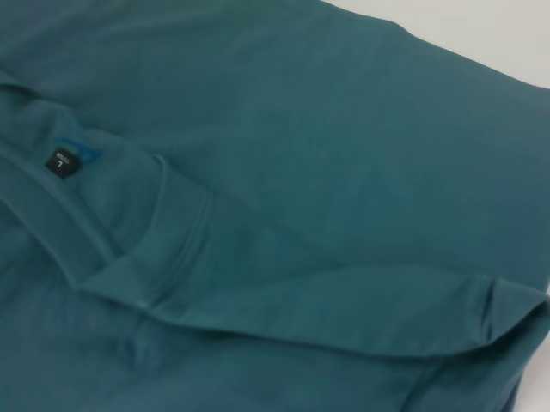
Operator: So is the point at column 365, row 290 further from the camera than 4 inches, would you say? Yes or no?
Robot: yes
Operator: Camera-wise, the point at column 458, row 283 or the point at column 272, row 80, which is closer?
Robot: The point at column 458, row 283 is closer.
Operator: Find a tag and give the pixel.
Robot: column 58, row 161
